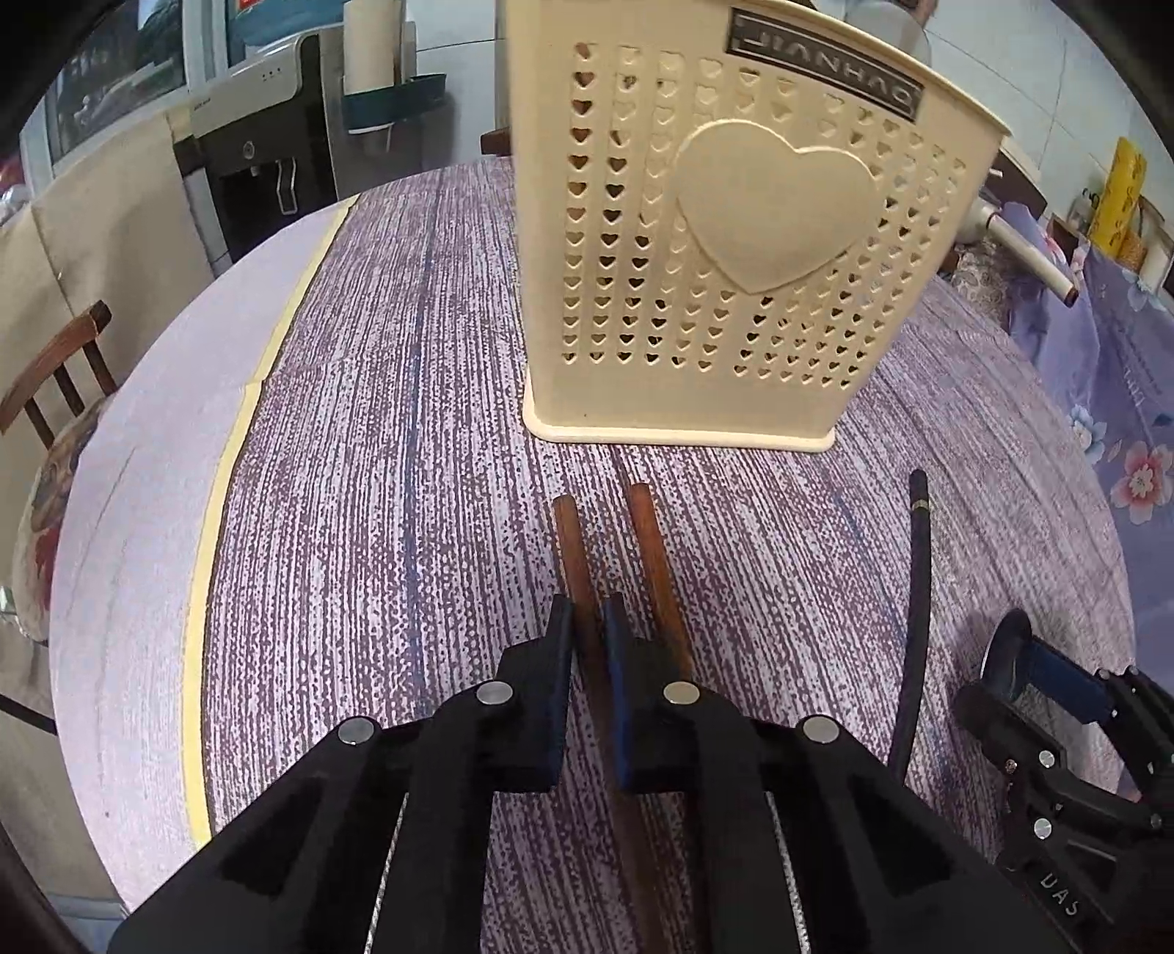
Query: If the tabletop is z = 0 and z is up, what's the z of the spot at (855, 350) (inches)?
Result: 2.1 in
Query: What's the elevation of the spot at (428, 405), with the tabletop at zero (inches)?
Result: 0.0 in
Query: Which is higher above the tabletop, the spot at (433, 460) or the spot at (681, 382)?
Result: The spot at (681, 382)
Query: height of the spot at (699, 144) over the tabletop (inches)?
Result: 4.3 in
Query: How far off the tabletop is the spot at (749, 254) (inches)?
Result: 3.2 in
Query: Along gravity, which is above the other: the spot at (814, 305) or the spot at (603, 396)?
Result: The spot at (814, 305)
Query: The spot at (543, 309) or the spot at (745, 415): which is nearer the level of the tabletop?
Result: The spot at (745, 415)
